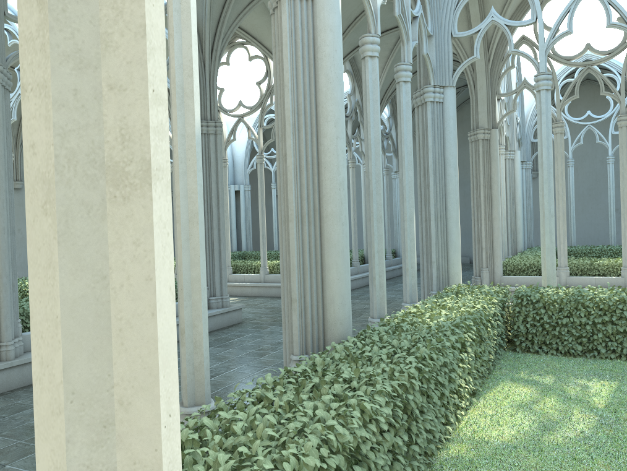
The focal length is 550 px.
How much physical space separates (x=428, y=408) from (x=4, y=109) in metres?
6.31

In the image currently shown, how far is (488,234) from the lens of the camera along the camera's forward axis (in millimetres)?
12863

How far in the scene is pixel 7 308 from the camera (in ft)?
22.5

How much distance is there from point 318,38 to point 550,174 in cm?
504

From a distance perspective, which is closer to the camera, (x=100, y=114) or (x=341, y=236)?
(x=100, y=114)

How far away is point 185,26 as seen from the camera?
3348mm

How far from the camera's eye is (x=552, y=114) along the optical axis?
1242 cm

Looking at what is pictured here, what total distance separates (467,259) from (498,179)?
1322 cm

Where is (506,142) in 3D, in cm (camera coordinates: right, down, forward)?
(597, -289, 1698)

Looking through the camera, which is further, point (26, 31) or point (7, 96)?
point (7, 96)

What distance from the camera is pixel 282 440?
2.49 metres

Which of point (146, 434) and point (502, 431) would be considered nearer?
point (146, 434)

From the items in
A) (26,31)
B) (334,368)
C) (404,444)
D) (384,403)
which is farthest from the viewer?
(334,368)

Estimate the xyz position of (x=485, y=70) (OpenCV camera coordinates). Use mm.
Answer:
(3978, -3814, 12708)

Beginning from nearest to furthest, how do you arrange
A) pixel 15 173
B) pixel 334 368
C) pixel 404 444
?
pixel 404 444
pixel 334 368
pixel 15 173

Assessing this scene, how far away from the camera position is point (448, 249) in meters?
8.82

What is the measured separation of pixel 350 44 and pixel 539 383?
11618 mm

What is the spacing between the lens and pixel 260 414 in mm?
3199

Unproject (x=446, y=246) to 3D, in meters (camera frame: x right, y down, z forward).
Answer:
(2.13, 0.18, 8.81)

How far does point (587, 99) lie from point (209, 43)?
1869 cm

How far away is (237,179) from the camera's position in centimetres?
2659

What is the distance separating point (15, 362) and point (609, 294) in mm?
7530

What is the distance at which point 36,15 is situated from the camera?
64 centimetres
